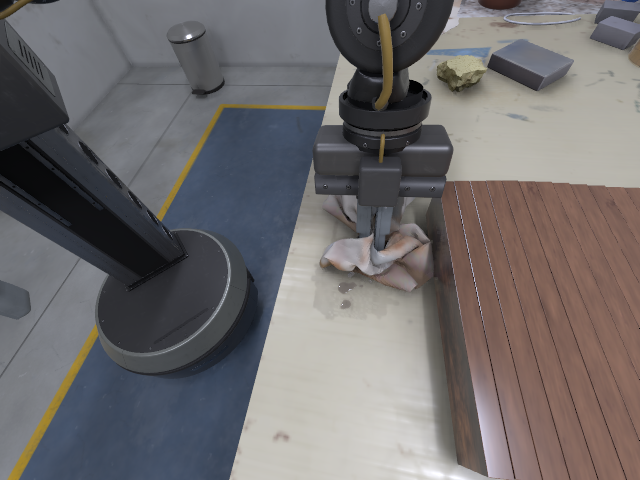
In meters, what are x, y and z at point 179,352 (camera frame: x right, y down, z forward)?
(-0.442, 0.354, 0.904)

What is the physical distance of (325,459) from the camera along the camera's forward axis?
237 millimetres

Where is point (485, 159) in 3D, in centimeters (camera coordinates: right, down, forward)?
(22.6, -11.0, 39.3)

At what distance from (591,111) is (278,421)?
58.4 centimetres

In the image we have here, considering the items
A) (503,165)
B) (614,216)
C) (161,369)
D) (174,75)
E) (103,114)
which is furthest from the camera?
(174,75)

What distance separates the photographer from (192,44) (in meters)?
1.825

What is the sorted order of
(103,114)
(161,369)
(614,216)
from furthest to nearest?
1. (103,114)
2. (161,369)
3. (614,216)

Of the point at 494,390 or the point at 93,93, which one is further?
the point at 93,93

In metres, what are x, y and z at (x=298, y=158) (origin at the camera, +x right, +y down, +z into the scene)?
(-0.124, -0.469, 1.655)

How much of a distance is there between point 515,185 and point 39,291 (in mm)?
1863

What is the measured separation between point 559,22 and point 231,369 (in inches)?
51.97

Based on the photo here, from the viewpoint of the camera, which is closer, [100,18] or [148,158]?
[148,158]

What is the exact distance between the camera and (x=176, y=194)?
5.224 feet

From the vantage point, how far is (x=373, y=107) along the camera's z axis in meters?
0.195

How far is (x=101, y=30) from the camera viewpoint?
212.8 cm

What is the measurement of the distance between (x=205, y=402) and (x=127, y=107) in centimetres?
212.8

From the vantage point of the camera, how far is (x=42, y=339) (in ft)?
3.994

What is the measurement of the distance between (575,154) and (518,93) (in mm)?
145

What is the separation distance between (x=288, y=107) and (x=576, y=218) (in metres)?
1.921

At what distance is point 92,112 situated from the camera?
82.94 inches

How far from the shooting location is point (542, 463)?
0.178m

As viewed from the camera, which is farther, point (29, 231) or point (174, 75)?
point (174, 75)

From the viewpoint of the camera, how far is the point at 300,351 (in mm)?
283
